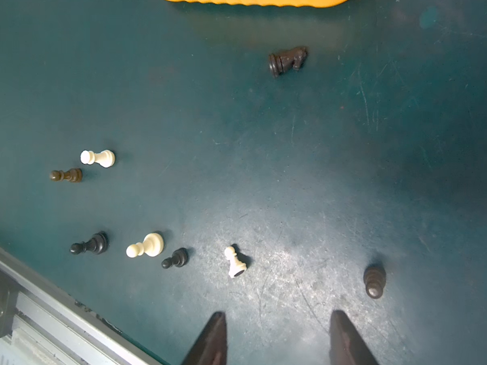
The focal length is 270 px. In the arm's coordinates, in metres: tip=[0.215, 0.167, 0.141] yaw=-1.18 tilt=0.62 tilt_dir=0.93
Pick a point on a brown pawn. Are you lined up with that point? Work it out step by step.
Brown pawn: pixel (374, 280)
Going straight down, the gripper lands at: (327, 252)
Error right in the picture ~ 0.036 m
Error up in the picture ~ -0.012 m
Picture right, in the arm's axes = (cos(yaw), sin(yaw)) = (cos(-1.18), sin(-1.18)) = (0.381, -0.925)
Picture up, in the arm's axes = (-sin(yaw), cos(yaw)) = (0.925, 0.381)
Move = error right * picture right + error up * picture up = 0.036 * (0.381, -0.925) + (-0.012) * (0.925, 0.381) = (0.003, -0.038) m
New position = tip + move = (0.215, 0.167) + (0.003, -0.038) = (0.218, 0.129) m
Distance to move = sqrt(0.003**2 + (-0.038)**2) = 0.038 m
Lined up (within 0.02 m)? 0.038 >= 0.02, so no
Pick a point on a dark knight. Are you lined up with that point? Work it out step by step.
Dark knight: pixel (287, 60)
Going straight down, the gripper lands at: (327, 252)
Error right in the picture ~ -0.029 m
Error up in the picture ~ 0.149 m
Picture right, in the arm's axes = (cos(yaw), sin(yaw)) = (cos(-1.18), sin(-1.18)) = (0.381, -0.925)
Picture up, in the arm's axes = (-sin(yaw), cos(yaw)) = (0.925, 0.381)
Move = error right * picture right + error up * picture up = -0.029 * (0.381, -0.925) + 0.149 * (0.925, 0.381) = (0.127, 0.084) m
New position = tip + move = (0.215, 0.167) + (0.127, 0.084) = (0.342, 0.251) m
Distance to move = sqrt(0.127**2 + 0.084**2) = 0.152 m
Lined up (within 0.02 m)? 0.152 >= 0.02, so no
